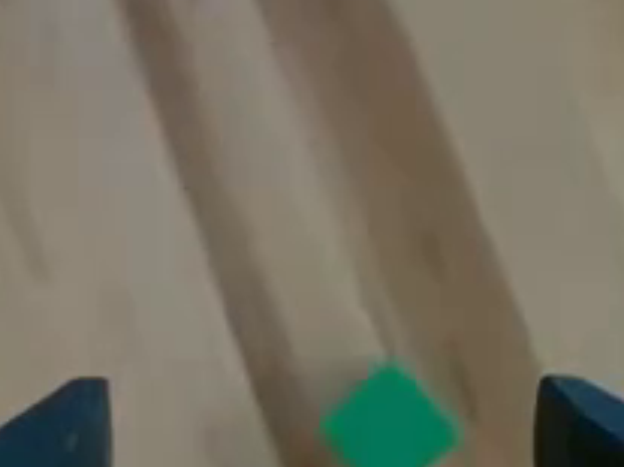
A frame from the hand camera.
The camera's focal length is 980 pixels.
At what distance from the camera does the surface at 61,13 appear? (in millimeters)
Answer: Approximately 334 millimeters
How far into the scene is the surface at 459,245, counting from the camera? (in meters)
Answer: Approximately 0.318 meters
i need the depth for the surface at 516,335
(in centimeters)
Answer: Approximately 31.4 centimeters
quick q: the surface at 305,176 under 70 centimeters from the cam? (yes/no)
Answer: Yes
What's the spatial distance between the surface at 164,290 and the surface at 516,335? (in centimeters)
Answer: Approximately 11.4 centimeters
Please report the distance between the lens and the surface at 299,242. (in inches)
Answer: Approximately 12.6 inches
